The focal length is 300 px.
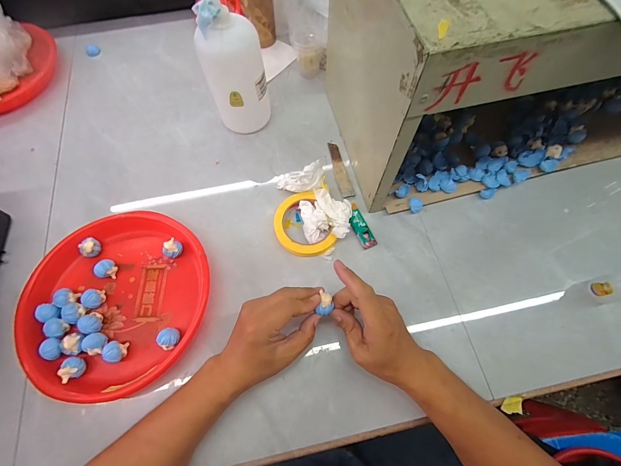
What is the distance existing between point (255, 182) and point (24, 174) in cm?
40.4

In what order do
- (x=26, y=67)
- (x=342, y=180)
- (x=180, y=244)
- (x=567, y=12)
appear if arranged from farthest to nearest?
1. (x=26, y=67)
2. (x=342, y=180)
3. (x=180, y=244)
4. (x=567, y=12)

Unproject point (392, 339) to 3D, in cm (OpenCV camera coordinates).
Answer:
(9.0, 11.6, 33.1)

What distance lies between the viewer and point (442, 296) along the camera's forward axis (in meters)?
0.44

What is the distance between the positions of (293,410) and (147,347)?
21.7 cm

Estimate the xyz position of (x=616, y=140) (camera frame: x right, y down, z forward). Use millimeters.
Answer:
(531, -160, 524)

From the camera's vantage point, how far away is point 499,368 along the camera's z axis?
0.41 metres

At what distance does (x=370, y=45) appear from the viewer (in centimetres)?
35.3

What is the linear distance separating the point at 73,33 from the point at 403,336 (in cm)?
88.5

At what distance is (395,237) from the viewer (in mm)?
484

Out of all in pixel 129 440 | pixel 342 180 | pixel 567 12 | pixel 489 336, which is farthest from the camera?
pixel 342 180

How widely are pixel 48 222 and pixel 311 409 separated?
0.51 metres

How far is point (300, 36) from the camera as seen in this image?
58.1 cm

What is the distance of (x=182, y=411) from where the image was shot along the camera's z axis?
32.9 centimetres

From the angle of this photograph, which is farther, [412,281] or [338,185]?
[338,185]

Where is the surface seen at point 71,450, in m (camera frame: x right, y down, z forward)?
(-0.291, 0.265, 0.369)

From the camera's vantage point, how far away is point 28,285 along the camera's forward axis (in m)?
0.42

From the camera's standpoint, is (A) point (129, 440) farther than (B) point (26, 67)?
No

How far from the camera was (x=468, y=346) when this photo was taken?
16.41 inches

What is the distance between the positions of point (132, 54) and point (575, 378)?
38.09 inches

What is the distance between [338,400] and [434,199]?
33.4 cm

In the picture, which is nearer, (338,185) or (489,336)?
(489,336)

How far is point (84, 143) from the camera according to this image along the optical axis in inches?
22.02
